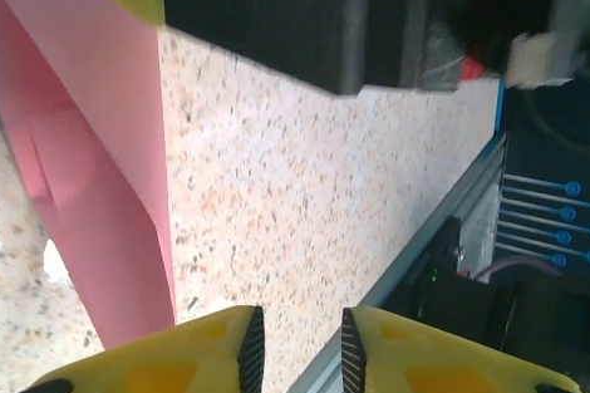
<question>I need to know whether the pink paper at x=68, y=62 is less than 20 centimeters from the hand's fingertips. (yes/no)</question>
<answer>yes</answer>
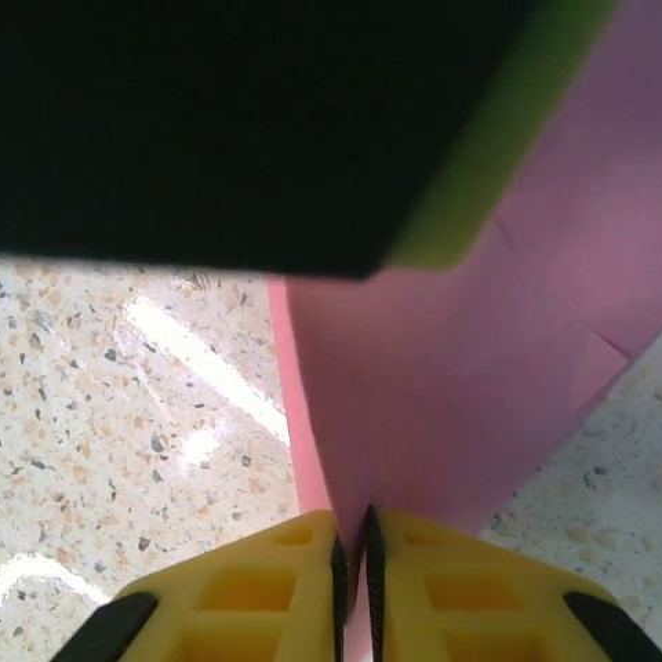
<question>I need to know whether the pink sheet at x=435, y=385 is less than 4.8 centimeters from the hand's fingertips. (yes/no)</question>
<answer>yes</answer>
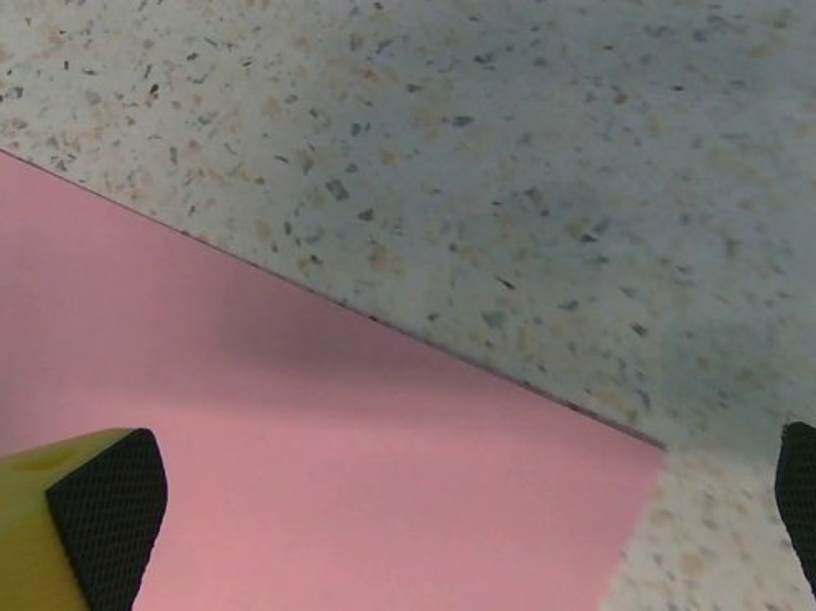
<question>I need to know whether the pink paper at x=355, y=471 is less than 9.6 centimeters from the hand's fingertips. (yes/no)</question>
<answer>yes</answer>
